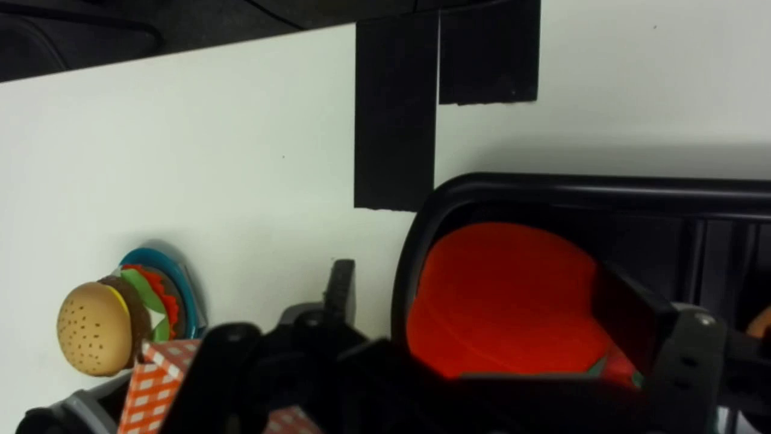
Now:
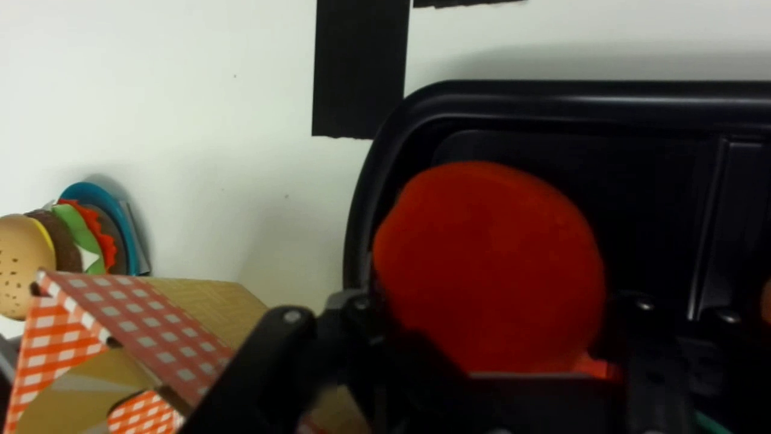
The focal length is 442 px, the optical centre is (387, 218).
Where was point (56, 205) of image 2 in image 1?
[123, 270]
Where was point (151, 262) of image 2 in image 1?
[207, 316]
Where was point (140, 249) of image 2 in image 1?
[198, 305]
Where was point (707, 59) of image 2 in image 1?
[684, 147]
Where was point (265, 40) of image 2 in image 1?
[311, 128]
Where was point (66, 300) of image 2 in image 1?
[170, 367]
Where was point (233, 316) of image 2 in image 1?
hidden
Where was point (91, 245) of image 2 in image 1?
[157, 305]
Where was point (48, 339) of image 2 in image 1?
[147, 398]
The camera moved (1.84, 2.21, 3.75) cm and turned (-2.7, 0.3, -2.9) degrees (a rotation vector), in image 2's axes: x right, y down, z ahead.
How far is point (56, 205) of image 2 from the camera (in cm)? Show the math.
Same point in image 1: (123, 270)
Lens distortion: small
Without the rotation = (123, 270) rotated by (2.7, -0.3, 2.9) degrees = (119, 236)
Shift in x = 119 - 56 = 63 px
Pixels from centre = 119 - 387 = -268 px
Depth = (focal length × move right - pixels from centre × move ahead) / shift = (442 × 1.84 - (-268) × 3.75) / 63 = (813.28 - (-1005)) / 63 = 1818.28 / 63 = 28.9 cm
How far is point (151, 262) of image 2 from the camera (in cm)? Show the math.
Same point in image 1: (207, 316)
Lens distortion: small
Without the rotation = (207, 316) rotated by (2.7, -0.3, 2.9) degrees = (202, 285)
Shift in x = 202 - 151 = 51 px
Pixels from centre = 202 - 387 = -185 px
Depth = (focal length × move right - pixels from centre × move ahead) / shift = (442 × 1.84 - (-185) × 3.75) / 51 = (813.28 - (-693.75)) / 51 = 1507.03 / 51 = 29.5 cm
